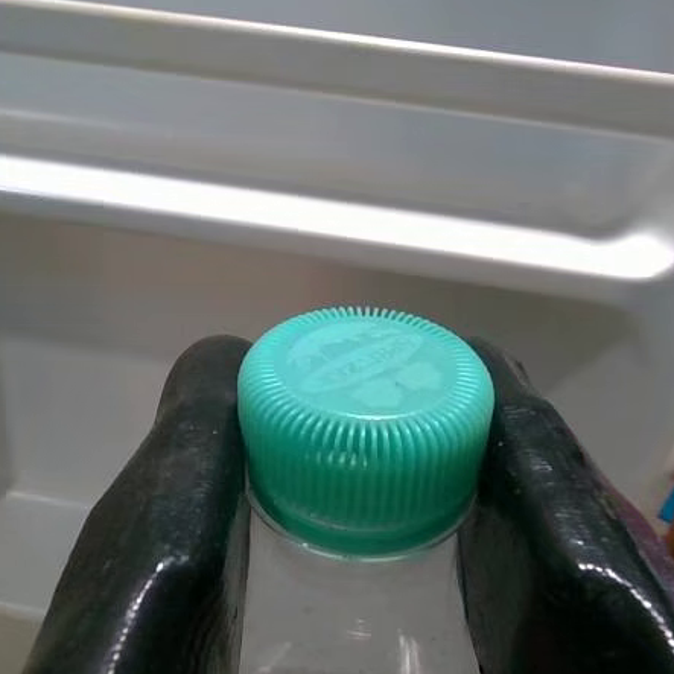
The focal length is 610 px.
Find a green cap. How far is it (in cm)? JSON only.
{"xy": [367, 405], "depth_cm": 6.7}
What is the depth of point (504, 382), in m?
0.079
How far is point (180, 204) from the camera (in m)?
0.186
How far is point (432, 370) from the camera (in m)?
0.074
